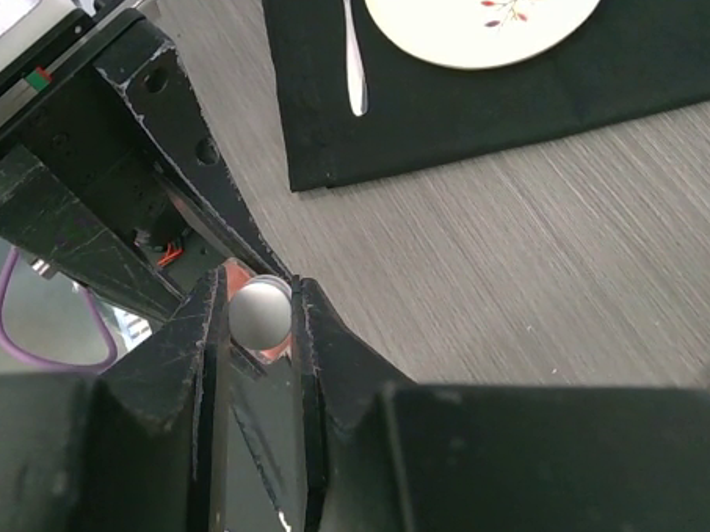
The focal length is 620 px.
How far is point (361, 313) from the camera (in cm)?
49.2
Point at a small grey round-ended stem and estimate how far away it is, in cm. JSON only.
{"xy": [262, 305], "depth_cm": 14.0}
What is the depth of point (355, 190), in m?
0.523
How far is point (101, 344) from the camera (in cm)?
55.3
